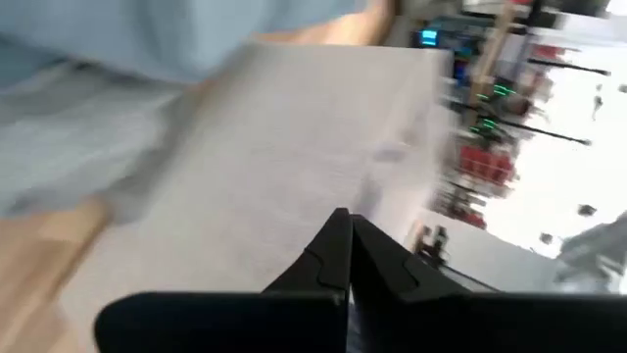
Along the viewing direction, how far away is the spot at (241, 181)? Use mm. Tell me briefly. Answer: The distance from the camera to the spot at (241, 181) is 254 millimetres.
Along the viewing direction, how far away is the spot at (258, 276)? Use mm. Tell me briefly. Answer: The distance from the camera to the spot at (258, 276) is 208 millimetres.
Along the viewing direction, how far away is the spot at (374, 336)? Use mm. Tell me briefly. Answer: The distance from the camera to the spot at (374, 336) is 69 millimetres.
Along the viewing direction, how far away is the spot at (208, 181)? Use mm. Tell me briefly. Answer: The distance from the camera to the spot at (208, 181) is 269 millimetres.
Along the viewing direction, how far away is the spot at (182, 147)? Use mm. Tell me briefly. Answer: The distance from the camera to the spot at (182, 147) is 306 millimetres.
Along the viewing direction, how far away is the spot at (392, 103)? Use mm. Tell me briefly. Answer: The distance from the camera to the spot at (392, 103) is 237 millimetres.
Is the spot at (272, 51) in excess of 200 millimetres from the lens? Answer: yes
